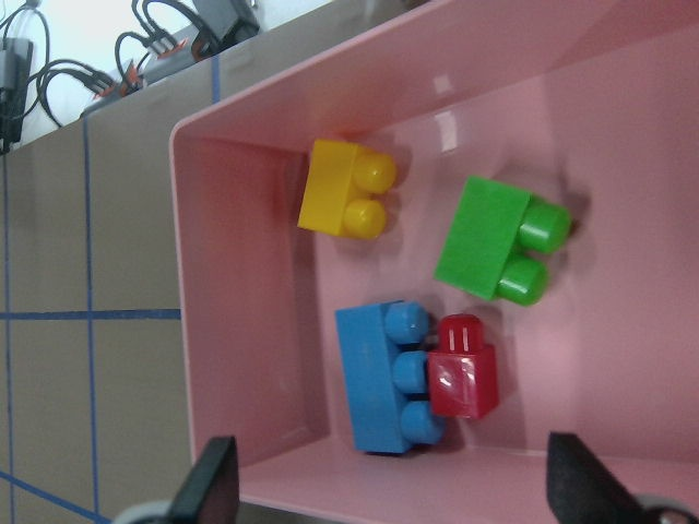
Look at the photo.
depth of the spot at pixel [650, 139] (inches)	10.5
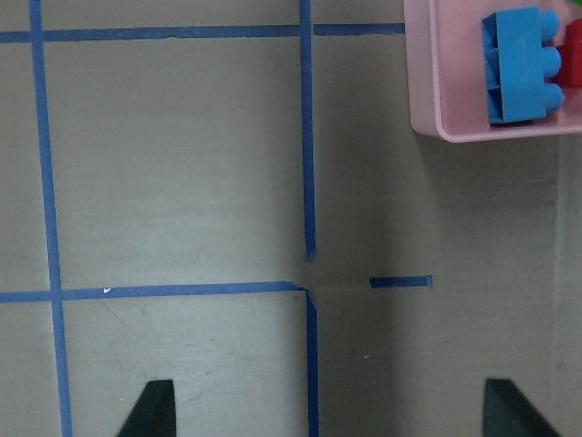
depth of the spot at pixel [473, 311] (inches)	19.5
